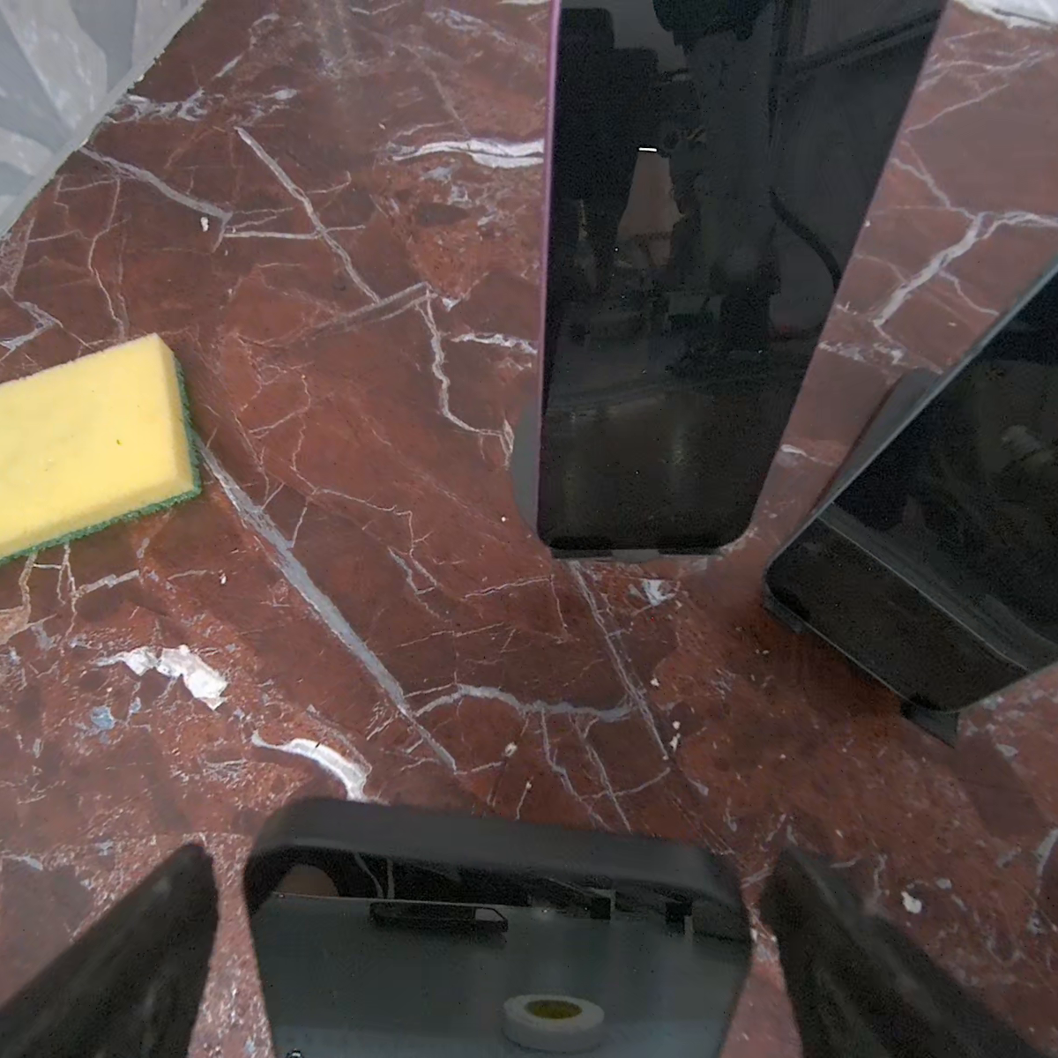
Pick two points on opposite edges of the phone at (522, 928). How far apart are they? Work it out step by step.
Real span ≈ 6.9 cm
Edges: (251, 928), (748, 928)
Span in the image = 748 - 251 = 497 px
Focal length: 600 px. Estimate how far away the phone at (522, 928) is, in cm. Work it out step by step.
Distance = focal length · real span / span in the image = 600 · 6.9 / 497 = 8.3 cm
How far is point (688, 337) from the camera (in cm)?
15.0
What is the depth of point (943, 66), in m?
0.309
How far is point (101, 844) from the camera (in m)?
0.217
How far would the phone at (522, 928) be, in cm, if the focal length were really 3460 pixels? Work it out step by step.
Distance = focal length · real span / span in the image = 3460 · 6.9 / 497 = 48.0 cm
